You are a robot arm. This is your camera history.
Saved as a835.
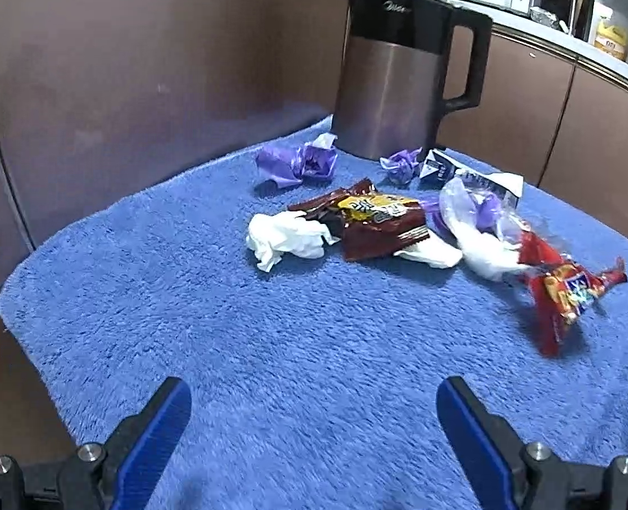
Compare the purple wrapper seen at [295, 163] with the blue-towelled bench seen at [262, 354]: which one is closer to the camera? blue-towelled bench
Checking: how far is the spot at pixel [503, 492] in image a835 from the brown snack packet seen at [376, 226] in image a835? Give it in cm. 21.7
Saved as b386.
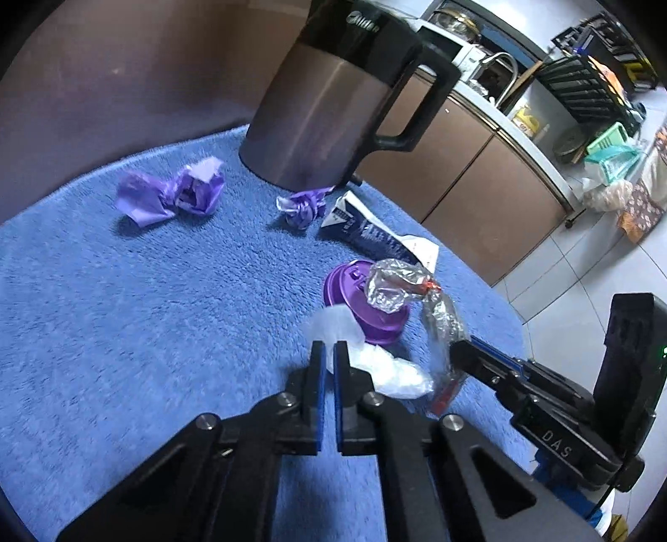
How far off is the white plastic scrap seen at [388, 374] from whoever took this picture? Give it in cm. 15.3
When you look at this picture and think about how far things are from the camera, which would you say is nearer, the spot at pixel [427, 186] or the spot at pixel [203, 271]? spot at pixel [203, 271]
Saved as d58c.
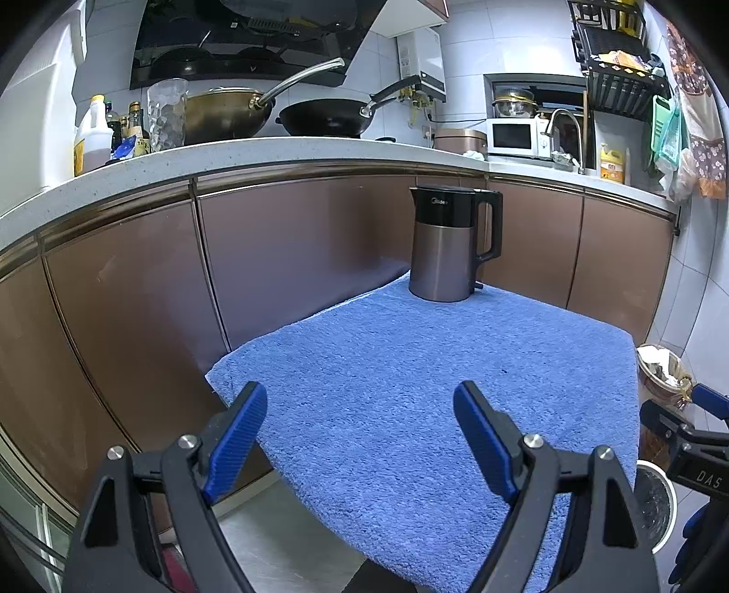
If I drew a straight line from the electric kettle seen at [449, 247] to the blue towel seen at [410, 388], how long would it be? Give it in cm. 31.6
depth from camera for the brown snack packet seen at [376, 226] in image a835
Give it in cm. 26.0
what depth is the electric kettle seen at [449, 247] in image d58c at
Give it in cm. 53.9
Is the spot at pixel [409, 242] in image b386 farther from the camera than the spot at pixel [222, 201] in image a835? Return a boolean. false
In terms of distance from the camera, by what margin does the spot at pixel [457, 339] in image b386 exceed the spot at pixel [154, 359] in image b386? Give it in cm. 4.2
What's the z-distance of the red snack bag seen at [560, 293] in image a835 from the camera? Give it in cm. 19.5
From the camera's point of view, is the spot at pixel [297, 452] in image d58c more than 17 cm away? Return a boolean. true
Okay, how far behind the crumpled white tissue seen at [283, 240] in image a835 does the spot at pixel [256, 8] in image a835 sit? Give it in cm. 11.2
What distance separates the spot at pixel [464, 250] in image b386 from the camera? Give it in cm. 99.4
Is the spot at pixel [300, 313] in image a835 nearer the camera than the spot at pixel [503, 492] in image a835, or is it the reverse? spot at pixel [503, 492] in image a835
